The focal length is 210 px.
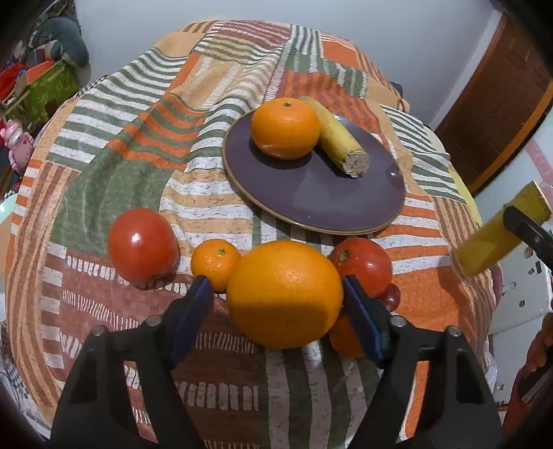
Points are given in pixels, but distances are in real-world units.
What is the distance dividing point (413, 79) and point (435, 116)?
635mm

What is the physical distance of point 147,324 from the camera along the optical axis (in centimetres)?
6.7

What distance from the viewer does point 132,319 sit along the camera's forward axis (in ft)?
0.35

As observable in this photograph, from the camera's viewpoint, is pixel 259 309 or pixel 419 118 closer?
pixel 259 309

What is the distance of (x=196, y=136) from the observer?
0.21 meters

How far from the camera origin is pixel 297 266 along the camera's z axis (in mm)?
95

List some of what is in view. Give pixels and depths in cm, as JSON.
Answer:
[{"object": "grape-sized red fruit", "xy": [393, 297], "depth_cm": 13.0}, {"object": "purple plate", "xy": [321, 204], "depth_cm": 18.1}, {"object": "tomato", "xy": [141, 247], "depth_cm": 10.2}, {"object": "small mandarin", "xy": [216, 263], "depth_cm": 11.9}, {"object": "large orange", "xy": [285, 293], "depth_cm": 9.1}]

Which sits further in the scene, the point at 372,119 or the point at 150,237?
the point at 372,119

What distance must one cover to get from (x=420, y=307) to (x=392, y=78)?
70.69 inches

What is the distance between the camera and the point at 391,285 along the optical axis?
0.14 m

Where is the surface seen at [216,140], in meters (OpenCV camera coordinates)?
(-0.059, -0.081, 0.191)

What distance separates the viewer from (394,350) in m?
0.06

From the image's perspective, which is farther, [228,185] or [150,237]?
[228,185]

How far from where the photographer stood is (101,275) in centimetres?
11.5

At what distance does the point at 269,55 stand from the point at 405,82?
1651mm

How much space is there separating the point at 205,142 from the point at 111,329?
18.4 centimetres

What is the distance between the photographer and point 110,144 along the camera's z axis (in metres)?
0.15

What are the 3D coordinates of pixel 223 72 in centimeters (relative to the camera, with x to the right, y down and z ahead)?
(-9.4, -26.0, 29.0)
